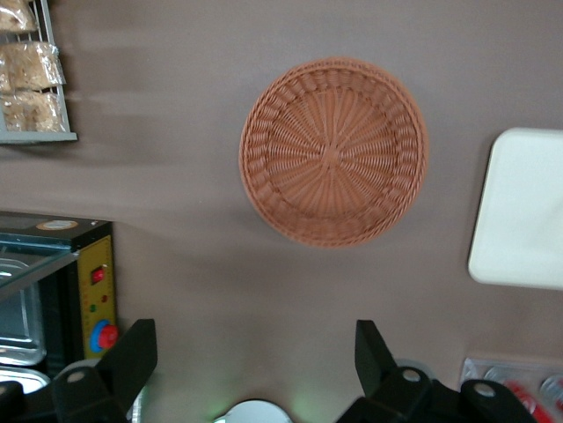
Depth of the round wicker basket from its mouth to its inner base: 4.8 cm
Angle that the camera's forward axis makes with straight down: 13 degrees
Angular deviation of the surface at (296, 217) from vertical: 45 degrees
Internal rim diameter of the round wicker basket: 27.5 cm
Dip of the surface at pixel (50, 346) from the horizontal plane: 9 degrees
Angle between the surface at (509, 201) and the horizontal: 0 degrees
